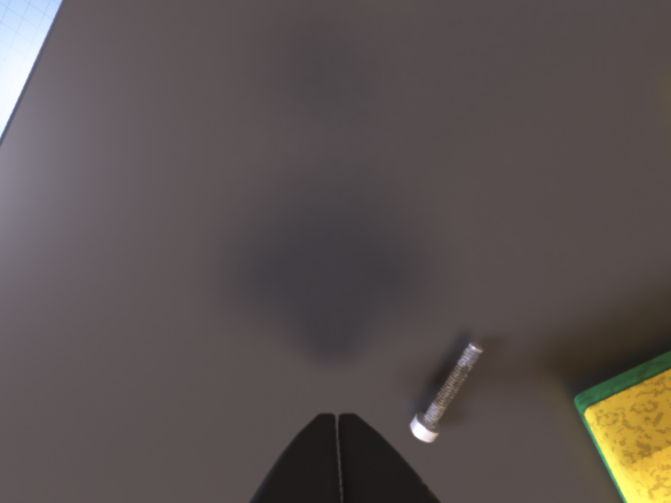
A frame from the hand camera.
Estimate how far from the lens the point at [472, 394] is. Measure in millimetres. About 167mm.
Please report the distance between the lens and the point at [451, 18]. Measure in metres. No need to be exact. About 0.12m.
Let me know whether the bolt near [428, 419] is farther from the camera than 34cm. No.
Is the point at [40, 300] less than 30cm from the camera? Yes.
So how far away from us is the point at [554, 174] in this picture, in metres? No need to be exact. About 0.14m.
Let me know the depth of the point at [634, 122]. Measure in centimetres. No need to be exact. About 14cm.
